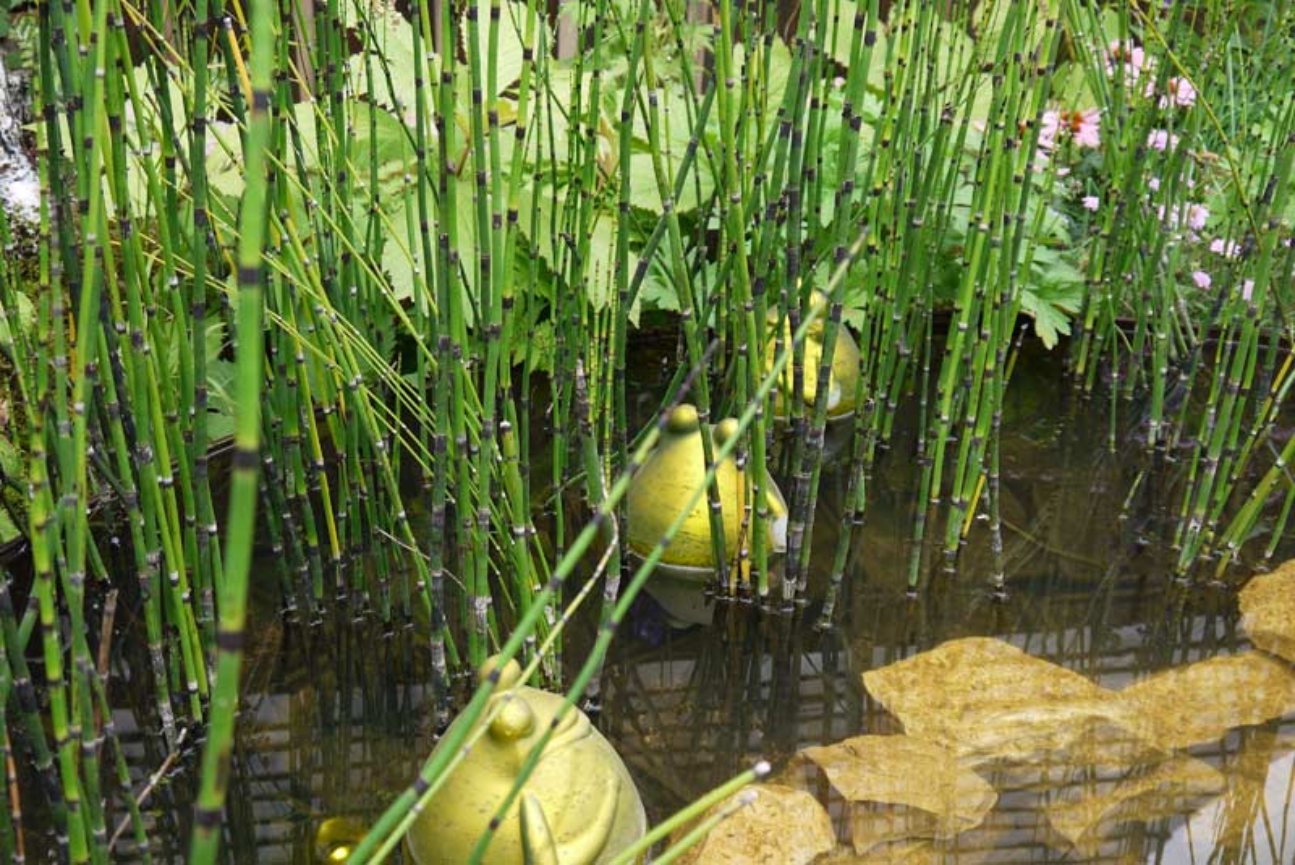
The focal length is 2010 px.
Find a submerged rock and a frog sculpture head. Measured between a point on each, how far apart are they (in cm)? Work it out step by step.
Submerged rock: pixel (1006, 705), depth ~ 135.4 cm
Frog sculpture head: pixel (679, 488), depth ~ 144.1 cm
Gap in the image plane ~ 26.1 cm
Depth gap = 144.1 - 135.4 = 8.7 cm
Distance = sqrt(gap in the image plane**2 + depth gap**2) = sqrt(26.1**2 + 8.7**2) = 27.5 cm
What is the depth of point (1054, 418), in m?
1.74
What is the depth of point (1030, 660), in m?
1.40
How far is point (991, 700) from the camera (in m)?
1.36
